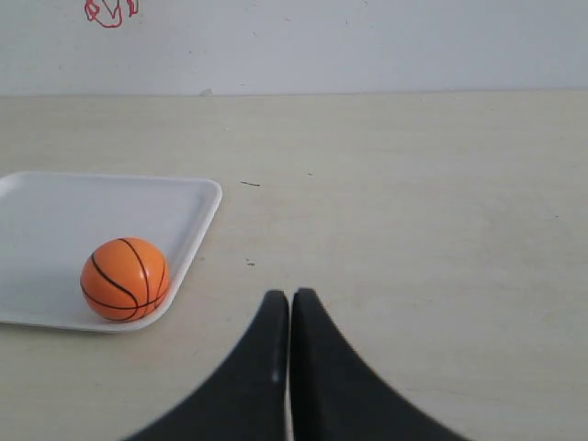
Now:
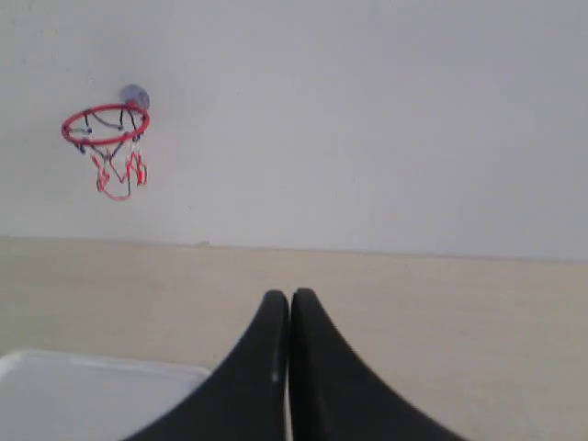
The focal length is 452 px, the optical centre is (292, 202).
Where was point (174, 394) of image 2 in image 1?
[179, 204]
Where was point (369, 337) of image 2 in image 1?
[380, 156]
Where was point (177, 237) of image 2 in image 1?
[176, 86]
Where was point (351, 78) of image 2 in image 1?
out of view
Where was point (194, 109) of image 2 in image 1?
out of view
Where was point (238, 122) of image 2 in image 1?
out of view
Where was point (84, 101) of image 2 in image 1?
out of view
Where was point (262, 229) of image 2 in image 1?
[265, 70]
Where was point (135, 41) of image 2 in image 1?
out of view
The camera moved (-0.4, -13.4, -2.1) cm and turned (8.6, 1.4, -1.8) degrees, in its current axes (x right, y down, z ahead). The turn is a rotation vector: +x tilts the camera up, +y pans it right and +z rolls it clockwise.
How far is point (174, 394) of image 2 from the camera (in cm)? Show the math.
Match in image 1: (179, 204)
Lens distortion: small
Corrected for the turn = (179, 204) rotated by (-8.6, -1.4, 1.8) degrees = (165, 269)
Shift in y = 269 - 394 = -125 px
Pixels from centre = 269 - 202 = 67 px
Depth = (focal length * move down - pixels from centre * move ahead) / shift = (452 * (-13.4) - 67 * (-2.1)) / (-125) = (-6056.8 - (-140.7)) / (-125) = -5916.1 / (-125) = 47.3 cm
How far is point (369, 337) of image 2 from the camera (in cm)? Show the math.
Match in image 1: (380, 156)
Lens distortion: small
Corrected for the turn = (380, 156) rotated by (-8.6, -1.4, 1.8) degrees = (369, 227)
Shift in y = 227 - 337 = -110 px
Pixels from centre = 227 - 202 = 25 px
Depth = (focal length * move down - pixels from centre * move ahead) / shift = (452 * (-13.4) - 25 * (-2.1)) / (-110) = (-6056.8 - (-52.5)) / (-110) = -6004.3 / (-110) = 54.6 cm
